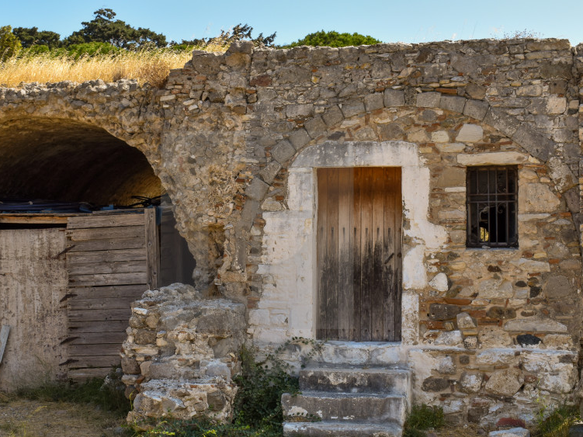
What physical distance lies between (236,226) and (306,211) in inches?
30.9

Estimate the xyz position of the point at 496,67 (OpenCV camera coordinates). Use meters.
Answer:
(2.08, -1.53, 7.28)

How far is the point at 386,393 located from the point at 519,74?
11.4ft

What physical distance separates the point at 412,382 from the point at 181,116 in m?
3.83

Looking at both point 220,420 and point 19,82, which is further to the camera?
point 19,82

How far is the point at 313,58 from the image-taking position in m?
7.57

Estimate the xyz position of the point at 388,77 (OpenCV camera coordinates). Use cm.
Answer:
(101, -148, 744)

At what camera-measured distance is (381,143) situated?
745 centimetres

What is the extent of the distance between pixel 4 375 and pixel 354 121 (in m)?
5.46

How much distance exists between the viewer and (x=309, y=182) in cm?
755

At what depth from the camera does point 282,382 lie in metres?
7.34

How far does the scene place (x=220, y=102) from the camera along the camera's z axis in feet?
25.5

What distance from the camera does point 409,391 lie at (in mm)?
7135

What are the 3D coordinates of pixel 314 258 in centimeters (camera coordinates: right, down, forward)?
(25, 44, 774)

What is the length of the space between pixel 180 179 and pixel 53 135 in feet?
8.95

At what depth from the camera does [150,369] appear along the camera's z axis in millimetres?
6944

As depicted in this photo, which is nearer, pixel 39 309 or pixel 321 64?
pixel 321 64

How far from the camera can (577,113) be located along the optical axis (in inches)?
282

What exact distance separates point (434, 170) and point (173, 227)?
3727 mm

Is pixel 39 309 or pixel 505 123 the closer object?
pixel 505 123

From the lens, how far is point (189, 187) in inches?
311
